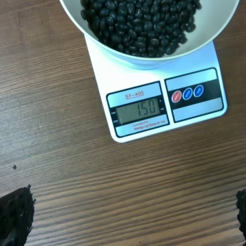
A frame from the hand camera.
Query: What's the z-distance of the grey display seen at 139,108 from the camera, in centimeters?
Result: 27.1
